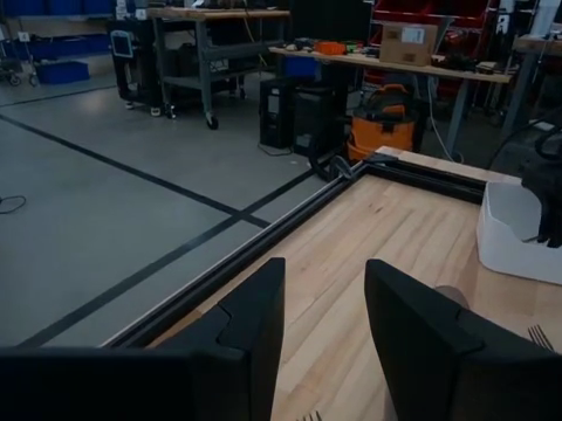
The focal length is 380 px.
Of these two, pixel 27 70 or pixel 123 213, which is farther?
pixel 27 70

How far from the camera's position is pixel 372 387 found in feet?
1.191

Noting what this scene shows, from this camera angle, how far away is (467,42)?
9.220ft

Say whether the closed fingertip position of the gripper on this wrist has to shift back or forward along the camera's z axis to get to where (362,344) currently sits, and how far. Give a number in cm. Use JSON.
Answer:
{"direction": "forward", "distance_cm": 30.0}

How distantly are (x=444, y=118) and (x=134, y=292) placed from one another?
10.025 feet

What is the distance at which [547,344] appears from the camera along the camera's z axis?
0.404m

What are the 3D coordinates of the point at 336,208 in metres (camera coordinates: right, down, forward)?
(0.099, -0.003, 0.673)

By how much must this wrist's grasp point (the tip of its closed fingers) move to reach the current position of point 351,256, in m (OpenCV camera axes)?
(0.089, 0.047, 0.441)

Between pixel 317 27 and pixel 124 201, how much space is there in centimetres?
242.9

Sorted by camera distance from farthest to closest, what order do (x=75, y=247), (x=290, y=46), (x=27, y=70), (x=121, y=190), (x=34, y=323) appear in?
(x=27, y=70)
(x=290, y=46)
(x=121, y=190)
(x=75, y=247)
(x=34, y=323)

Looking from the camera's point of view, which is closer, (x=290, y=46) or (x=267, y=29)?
(x=290, y=46)

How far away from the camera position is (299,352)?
40.0 cm

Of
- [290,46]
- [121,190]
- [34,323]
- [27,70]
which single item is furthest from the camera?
[27,70]

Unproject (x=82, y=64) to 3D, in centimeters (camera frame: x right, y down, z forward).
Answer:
(-273.9, -201.5, 534.5)

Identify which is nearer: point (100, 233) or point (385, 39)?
point (100, 233)

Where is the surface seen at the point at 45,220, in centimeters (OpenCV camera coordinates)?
(-139.5, 6.0, 229.0)

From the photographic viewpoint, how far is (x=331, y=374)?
37.5 centimetres

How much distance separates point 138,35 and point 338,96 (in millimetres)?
2131

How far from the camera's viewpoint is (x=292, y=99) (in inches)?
128.19

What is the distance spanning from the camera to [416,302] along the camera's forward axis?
0.075m

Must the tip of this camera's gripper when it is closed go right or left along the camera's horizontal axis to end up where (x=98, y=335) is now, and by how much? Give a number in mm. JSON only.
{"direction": "left", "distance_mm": 742}

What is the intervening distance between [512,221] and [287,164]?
103.01 inches

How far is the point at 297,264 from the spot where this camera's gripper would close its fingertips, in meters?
0.427

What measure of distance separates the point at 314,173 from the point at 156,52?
220.9cm

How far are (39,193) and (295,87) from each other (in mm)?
2068

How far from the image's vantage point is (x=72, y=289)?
177.2cm

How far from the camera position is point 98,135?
11.785ft
